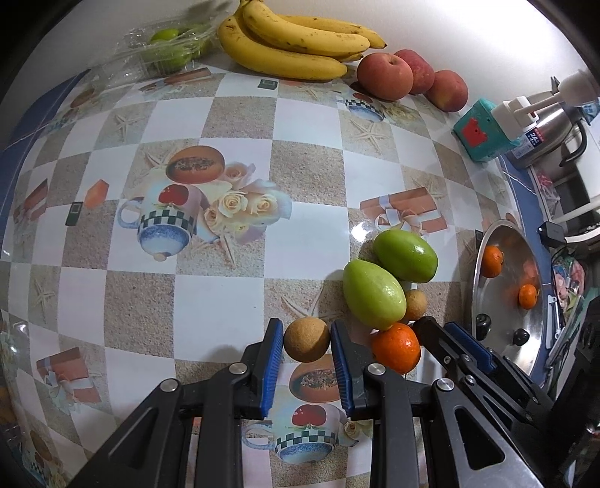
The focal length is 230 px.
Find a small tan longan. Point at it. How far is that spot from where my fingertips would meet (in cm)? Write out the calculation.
Where the fingertips would meet: pixel (303, 324), depth: about 13.1 cm
Small tan longan: pixel (306, 339), depth: about 11.6 cm
Ahead = object depth - fingertip depth = 11.6 - 13.1 = -1.5 cm
Right of the fingertips: about 0.2 cm
Down from the fingertips: about 0.5 cm
Total distance = sqrt(ahead^2 + right^2 + down^2) = sqrt((-1.5)^2 + 0.2^2 + 0.5^2) = 1.6 cm
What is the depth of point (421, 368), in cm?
17.6
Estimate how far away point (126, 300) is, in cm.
13.6
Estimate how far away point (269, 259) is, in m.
0.17
